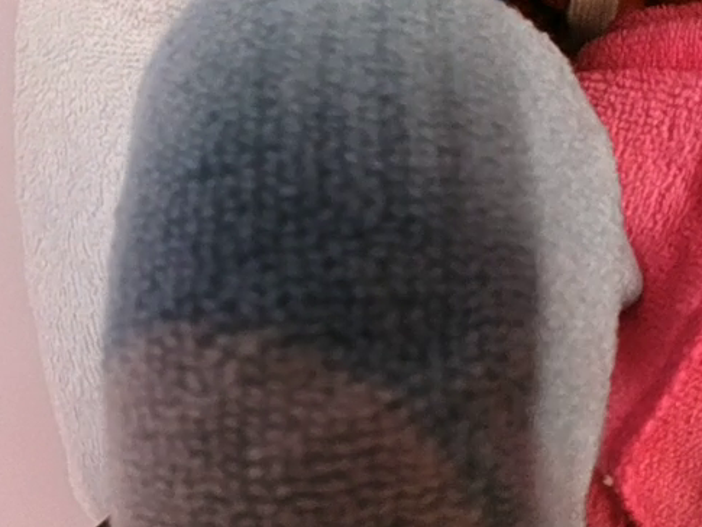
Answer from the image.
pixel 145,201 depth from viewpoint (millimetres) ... 50
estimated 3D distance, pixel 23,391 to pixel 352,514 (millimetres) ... 258
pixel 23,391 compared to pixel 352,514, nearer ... pixel 352,514
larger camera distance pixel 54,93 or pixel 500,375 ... pixel 54,93
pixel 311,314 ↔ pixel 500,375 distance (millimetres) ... 21
